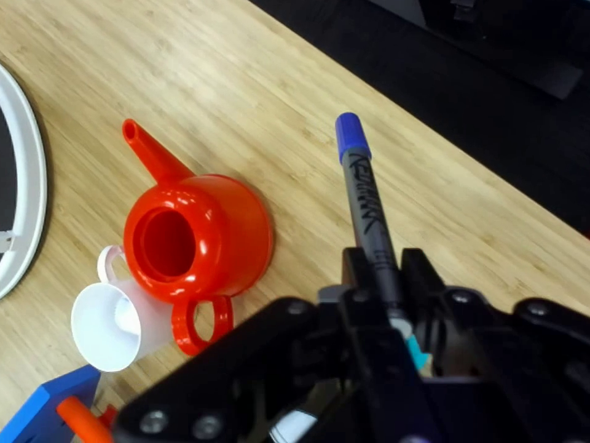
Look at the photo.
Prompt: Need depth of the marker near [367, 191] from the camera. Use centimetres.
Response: 19.1

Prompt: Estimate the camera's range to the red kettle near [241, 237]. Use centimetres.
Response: 34.1

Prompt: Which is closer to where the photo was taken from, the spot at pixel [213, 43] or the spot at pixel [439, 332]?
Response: spot at pixel [439, 332]

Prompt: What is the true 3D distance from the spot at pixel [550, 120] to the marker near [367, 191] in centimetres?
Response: 96.3

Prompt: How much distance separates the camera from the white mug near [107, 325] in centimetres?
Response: 40.1

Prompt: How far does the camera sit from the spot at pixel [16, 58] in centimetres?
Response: 50.4

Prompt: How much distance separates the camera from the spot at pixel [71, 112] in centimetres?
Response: 47.8

